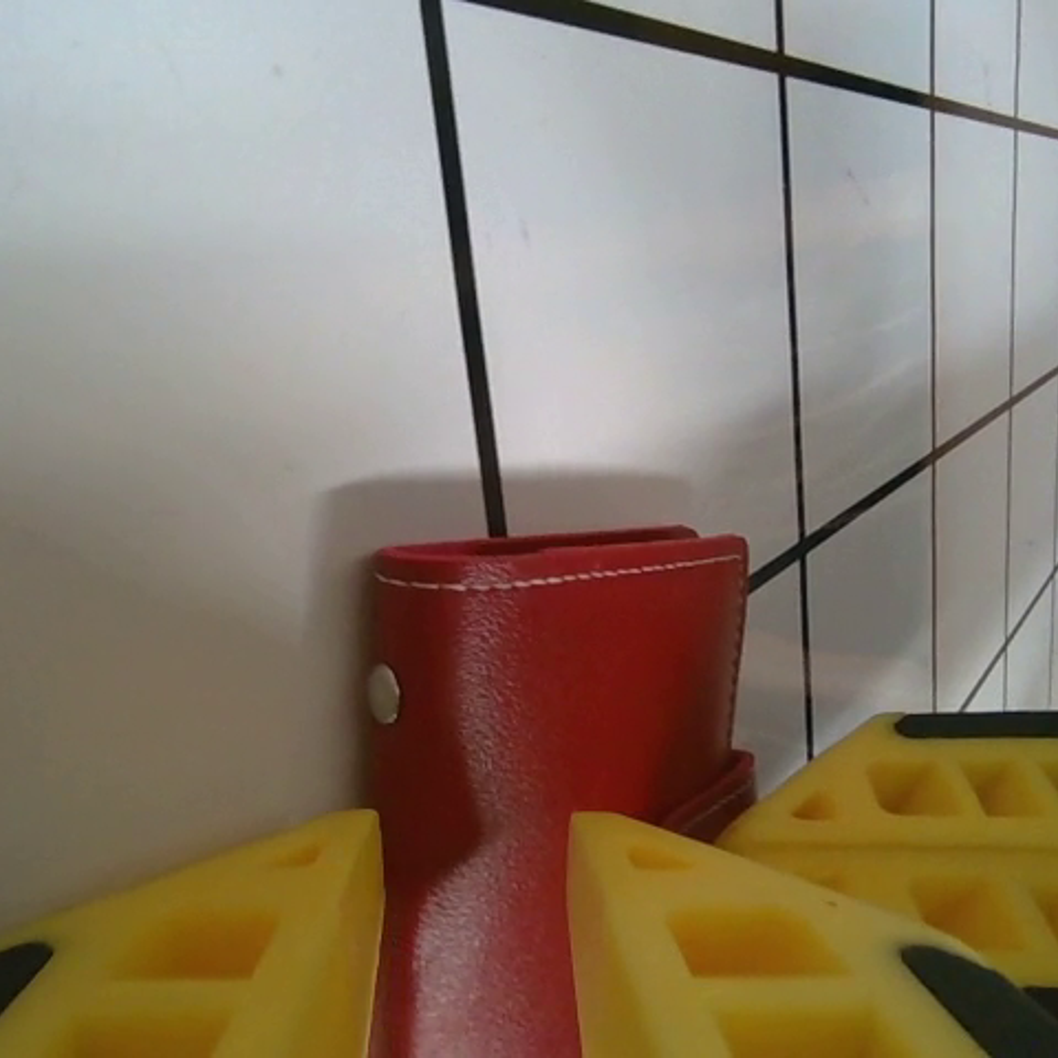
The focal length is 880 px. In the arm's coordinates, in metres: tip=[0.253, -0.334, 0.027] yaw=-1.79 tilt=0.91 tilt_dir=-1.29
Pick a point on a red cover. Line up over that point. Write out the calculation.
Red cover: at (563, 666)
Where the gripper would land: (430, 834)
Offset right in the image ≈ 0.015 m
Offset up in the image ≈ 0.018 m
Image right, in the arm's axes = (cos(yaw), sin(yaw)) = (cos(-1.79), sin(-1.79)) = (-0.217, -0.976)
Image up, in the arm's axes = (-sin(yaw), cos(yaw)) = (0.976, -0.217)
Move = offset right × image right + offset up × image up = 0.015 × (-0.217, -0.976) + 0.018 × (0.976, -0.217) = (0.014, -0.019) m
Goal = tip + move = (0.253, -0.334) + (0.014, -0.019) = (0.267, -0.353) m
Distance to move = √(0.014² + (-0.019)²) = 0.024 m
Lined up before the move (within 0.02 m)? 0.024 ≥ 0.02, so no
